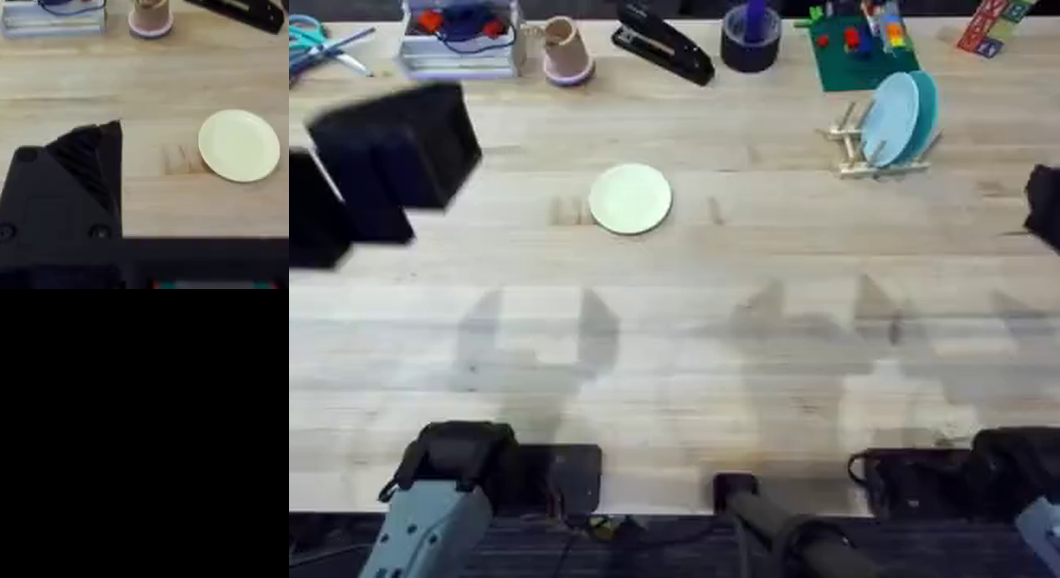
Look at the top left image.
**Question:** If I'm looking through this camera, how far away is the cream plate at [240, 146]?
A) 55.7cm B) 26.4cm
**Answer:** A

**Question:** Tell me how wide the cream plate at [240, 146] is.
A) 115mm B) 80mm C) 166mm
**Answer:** A

